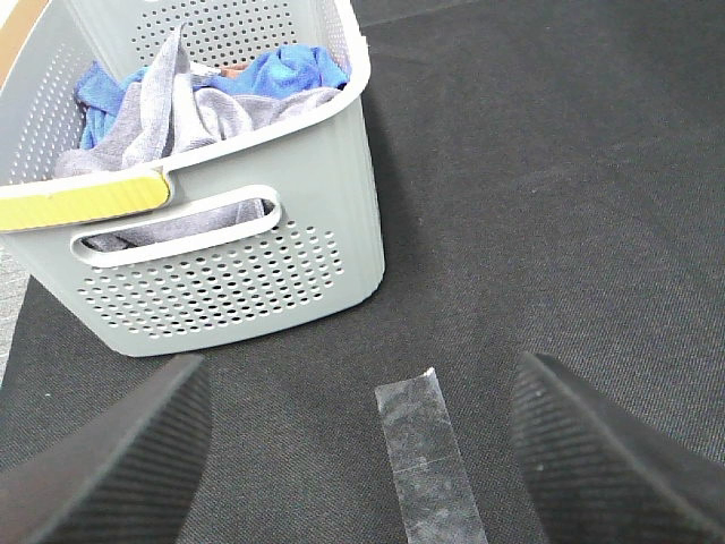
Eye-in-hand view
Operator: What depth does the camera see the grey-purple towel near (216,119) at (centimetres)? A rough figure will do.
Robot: about 44 cm
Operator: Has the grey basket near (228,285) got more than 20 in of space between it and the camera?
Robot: no
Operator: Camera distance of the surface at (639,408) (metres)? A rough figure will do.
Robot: about 0.36 m
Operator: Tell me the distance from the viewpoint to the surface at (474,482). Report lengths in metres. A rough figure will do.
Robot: about 0.34 m
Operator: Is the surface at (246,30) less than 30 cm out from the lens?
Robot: no
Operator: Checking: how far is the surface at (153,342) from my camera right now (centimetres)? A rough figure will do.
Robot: about 41 cm
